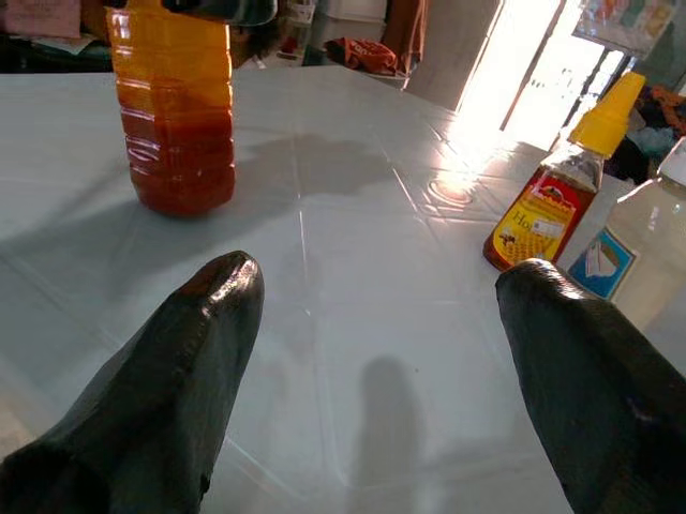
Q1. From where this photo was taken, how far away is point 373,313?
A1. 10.2 inches

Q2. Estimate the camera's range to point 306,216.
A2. 13.1 inches

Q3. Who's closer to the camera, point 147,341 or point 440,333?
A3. Point 147,341

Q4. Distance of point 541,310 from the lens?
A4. 3.2 inches

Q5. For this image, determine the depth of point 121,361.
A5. 2.4 inches

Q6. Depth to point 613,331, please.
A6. 2.7 inches

